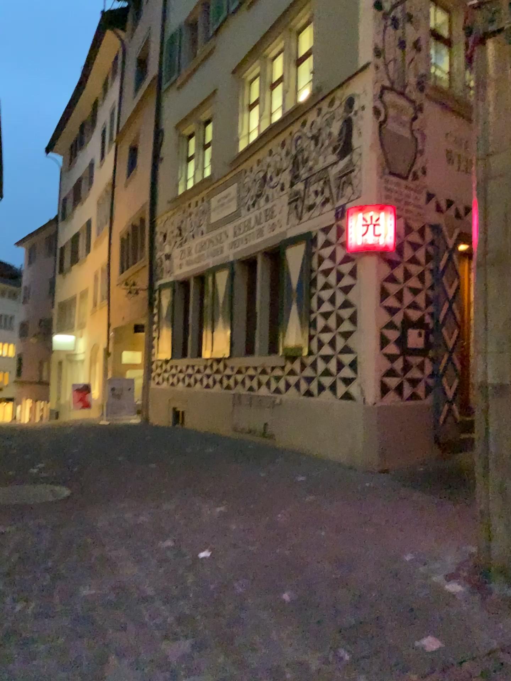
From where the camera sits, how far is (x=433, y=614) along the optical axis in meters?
2.81

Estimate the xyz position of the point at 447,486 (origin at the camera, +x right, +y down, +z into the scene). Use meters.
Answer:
(1.69, 1.35, 4.95)

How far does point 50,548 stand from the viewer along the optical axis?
351 centimetres

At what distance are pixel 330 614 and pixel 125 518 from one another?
6.16 feet

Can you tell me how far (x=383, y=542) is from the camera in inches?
147

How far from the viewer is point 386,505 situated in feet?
14.8

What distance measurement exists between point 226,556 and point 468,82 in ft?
10.9

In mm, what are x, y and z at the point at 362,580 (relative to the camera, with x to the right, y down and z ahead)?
(606, 1392, 3176)

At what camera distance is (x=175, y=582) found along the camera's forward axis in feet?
10.2

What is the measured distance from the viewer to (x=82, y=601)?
2.83 meters

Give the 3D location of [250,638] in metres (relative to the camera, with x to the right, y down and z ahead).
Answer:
(-0.02, 1.39, 2.56)

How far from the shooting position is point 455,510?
4336 mm

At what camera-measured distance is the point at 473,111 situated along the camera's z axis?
3508 mm

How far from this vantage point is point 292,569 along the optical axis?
3.32 m
